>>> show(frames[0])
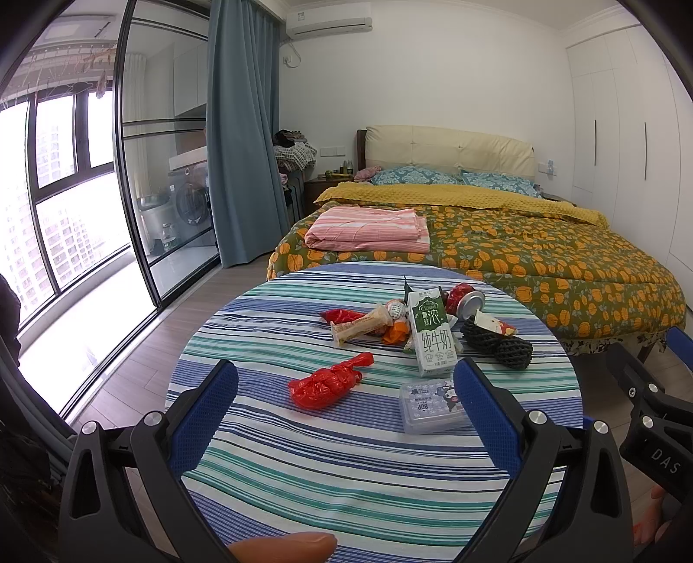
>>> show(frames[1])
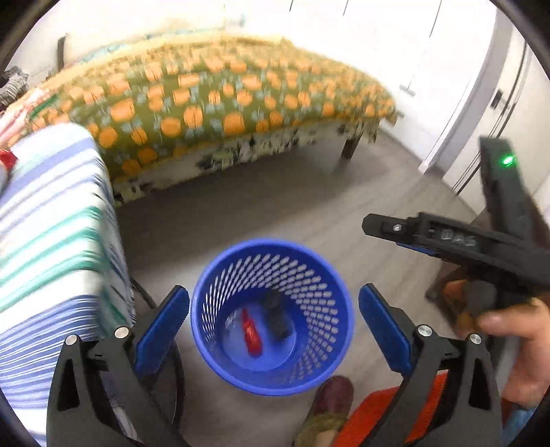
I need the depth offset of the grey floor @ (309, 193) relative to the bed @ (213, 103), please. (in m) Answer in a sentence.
The gap is 0.470 meters.
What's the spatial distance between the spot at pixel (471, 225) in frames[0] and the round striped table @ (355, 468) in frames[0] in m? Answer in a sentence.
The distance is about 0.921 meters.
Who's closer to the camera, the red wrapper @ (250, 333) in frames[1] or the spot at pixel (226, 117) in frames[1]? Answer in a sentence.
That would be the spot at pixel (226, 117) in frames[1].
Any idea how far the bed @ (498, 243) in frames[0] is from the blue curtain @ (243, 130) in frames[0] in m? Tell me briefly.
Around 1.762 meters.
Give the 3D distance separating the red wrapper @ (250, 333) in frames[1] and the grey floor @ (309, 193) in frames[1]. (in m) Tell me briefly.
0.587 meters
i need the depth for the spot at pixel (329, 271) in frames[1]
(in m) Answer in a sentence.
The camera is 0.347 meters from the spot at pixel (329, 271) in frames[1].
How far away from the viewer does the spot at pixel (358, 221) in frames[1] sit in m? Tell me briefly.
Maybe 0.802 meters.
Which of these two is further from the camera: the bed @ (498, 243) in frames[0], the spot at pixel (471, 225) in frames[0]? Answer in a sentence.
The spot at pixel (471, 225) in frames[0] is more distant.
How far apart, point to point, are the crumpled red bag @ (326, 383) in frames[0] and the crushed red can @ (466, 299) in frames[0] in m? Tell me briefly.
Somewhere around 0.274 meters.
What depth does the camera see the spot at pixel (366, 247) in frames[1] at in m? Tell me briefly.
About 0.730 meters.
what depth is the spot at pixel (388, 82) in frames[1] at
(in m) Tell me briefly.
Estimated at 1.151 meters.
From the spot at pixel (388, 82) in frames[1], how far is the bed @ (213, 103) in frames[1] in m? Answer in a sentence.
My estimate is 1.553 meters.
